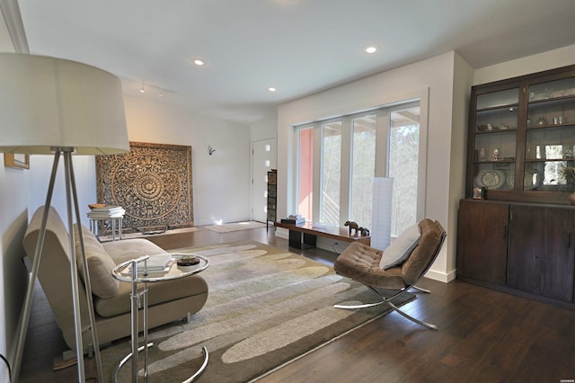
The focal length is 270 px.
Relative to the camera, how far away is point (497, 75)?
131 inches

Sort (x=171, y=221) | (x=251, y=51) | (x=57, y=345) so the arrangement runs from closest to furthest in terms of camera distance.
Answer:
(x=57, y=345)
(x=251, y=51)
(x=171, y=221)

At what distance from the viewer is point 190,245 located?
4.71m

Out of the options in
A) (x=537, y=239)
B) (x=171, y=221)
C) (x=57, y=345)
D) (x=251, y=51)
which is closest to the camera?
(x=57, y=345)

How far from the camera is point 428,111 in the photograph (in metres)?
3.30

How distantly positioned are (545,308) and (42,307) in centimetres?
472

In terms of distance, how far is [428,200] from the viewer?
10.9 feet

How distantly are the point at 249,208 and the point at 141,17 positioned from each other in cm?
540

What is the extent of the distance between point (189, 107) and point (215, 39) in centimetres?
366

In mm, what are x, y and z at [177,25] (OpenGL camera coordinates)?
(-1181, 1778, -2906)

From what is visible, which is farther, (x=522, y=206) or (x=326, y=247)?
(x=326, y=247)

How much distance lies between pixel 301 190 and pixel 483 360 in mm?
3871

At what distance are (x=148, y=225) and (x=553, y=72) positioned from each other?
702cm

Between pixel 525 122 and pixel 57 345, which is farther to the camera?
pixel 525 122

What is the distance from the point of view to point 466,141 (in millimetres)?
3344

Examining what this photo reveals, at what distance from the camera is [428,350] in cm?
193

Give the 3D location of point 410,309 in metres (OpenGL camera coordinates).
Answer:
(1.14, -1.10, -2.52)

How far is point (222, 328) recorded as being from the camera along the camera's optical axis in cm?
215

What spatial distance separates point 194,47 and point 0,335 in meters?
3.20

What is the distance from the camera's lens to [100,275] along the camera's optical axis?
171cm

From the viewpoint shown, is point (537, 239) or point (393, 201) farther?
point (393, 201)

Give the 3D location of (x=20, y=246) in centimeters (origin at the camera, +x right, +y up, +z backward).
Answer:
(-214, -44, -216)

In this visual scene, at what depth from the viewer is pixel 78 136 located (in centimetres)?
101
